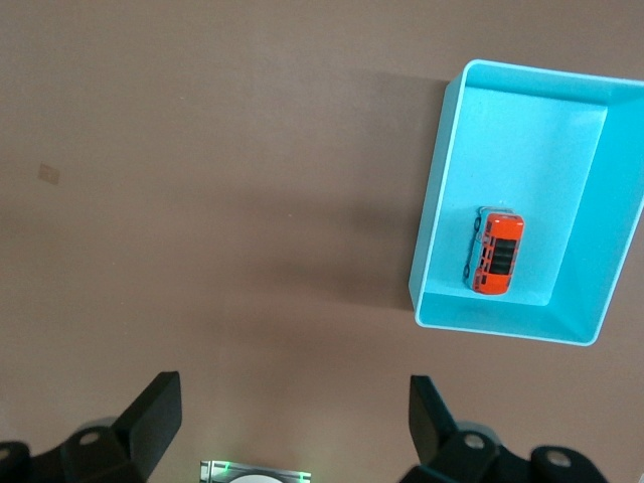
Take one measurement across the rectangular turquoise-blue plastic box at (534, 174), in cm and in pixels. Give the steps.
True size: about 32.0 cm
Edges: (513, 335), (549, 71)
Apparent size = sqrt((549 - 513)^2 + (335 - 71)^2) = 266 px
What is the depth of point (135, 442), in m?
0.11
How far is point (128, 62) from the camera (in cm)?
51.7
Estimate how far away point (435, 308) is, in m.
0.55
